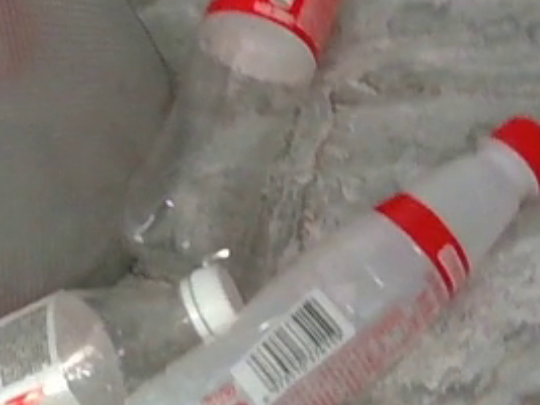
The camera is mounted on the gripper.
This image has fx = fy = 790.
Query: Who is nearer to the camera, the red cap @ [530, 150] or the point at [294, 165]? Reply in plain English.
Result: For the red cap @ [530, 150] versus the point at [294, 165], closer to the camera is the red cap @ [530, 150].
Query: Estimate depth: the point at [96, 320]. Reply in plain English.
Result: In camera coordinates, the point at [96, 320] has a depth of 0.333 m.
Query: From the camera's point of view, is the red-cap bottle @ [270, 23] more than 0.2 m away? Reply YES or NO.
Result: YES
Query: For this image, determine the depth of the point at [508, 278]. Reply in plain English.
Result: The depth of the point at [508, 278] is 0.338 m.
Query: Which of the point at [389, 130] and the point at [23, 169] is at the greater distance from the camera? Reply in plain English.
Result: Of the point at [389, 130] and the point at [23, 169], the more distant from the viewpoint is the point at [389, 130].
Query: Camera distance of the point at [251, 171]? Reply in plain English.
Result: The point at [251, 171] has a depth from the camera of 0.403 m.
Query: Report the depth value at the point at [247, 25]. Reply in plain English.
Result: The camera sees the point at [247, 25] at a depth of 0.373 m.
Query: Between the red cap @ [530, 150] and the red-cap bottle @ [270, 23], how far is it? Reply in plain English.
Result: Straight-line distance, the red-cap bottle @ [270, 23] to the red cap @ [530, 150]: 0.128 m.
